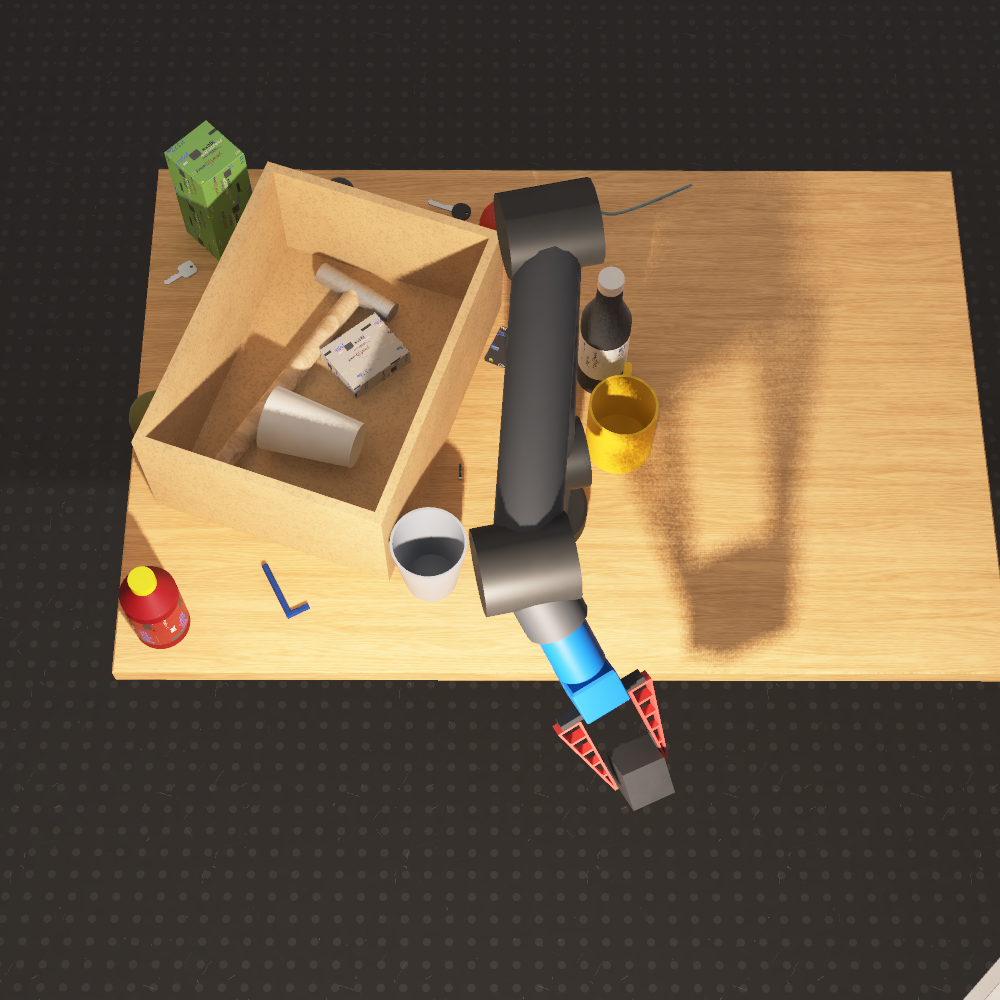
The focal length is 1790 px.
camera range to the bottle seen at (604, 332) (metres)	2.1
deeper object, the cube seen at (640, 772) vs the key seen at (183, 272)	key
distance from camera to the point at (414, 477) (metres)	2.1
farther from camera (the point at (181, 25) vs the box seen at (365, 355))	point at (181, 25)
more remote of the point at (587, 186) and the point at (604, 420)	point at (604, 420)
